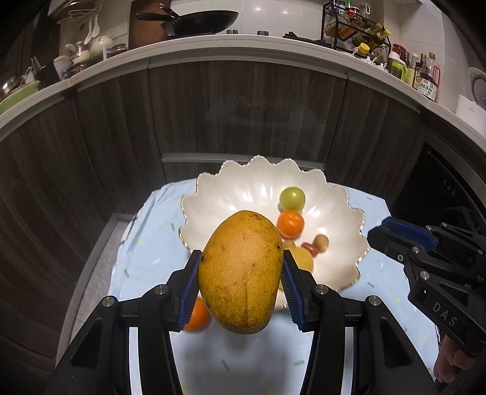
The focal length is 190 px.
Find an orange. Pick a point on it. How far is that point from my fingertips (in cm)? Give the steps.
Where the fingertips would meet: pixel (240, 255), depth ≈ 13.1 cm
Orange: pixel (291, 221), depth ≈ 28.1 cm
Ahead = object depth - fingertip depth = 28.1 - 13.1 = 15.0 cm
Right of the fingertips ≈ 7.7 cm
Down from the fingertips ≈ -1.3 cm
Total distance = sqrt(ahead^2 + right^2 + down^2) = sqrt(15.0^2 + 7.7^2 + (-1.3)^2) = 16.9 cm
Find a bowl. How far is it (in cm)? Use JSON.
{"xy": [254, 185], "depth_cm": 35.7}
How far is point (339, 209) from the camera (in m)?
0.302
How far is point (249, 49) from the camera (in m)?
0.359
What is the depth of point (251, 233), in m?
0.101
